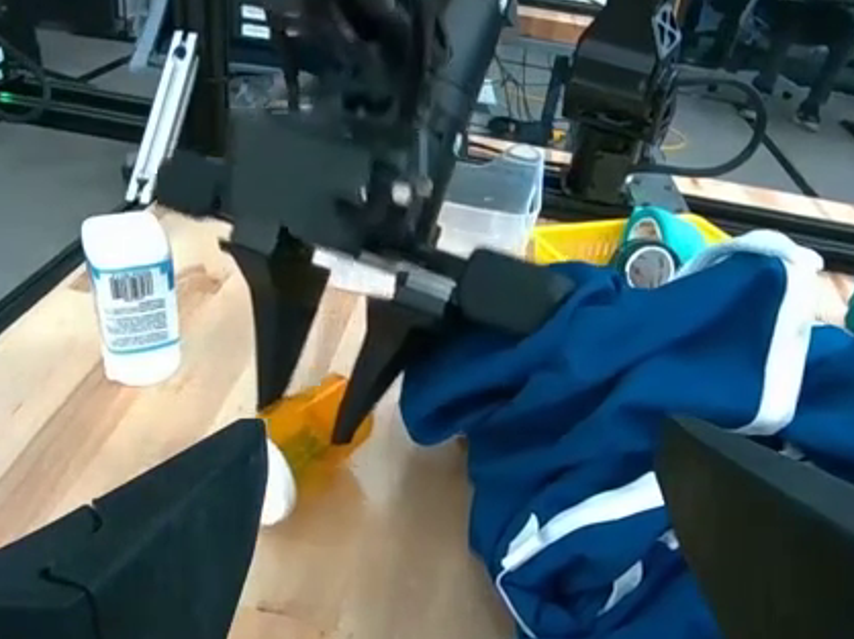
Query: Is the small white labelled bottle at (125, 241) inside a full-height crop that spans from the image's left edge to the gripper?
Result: yes
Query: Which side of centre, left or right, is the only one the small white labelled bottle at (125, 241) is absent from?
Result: right
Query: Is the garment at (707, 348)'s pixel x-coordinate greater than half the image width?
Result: yes
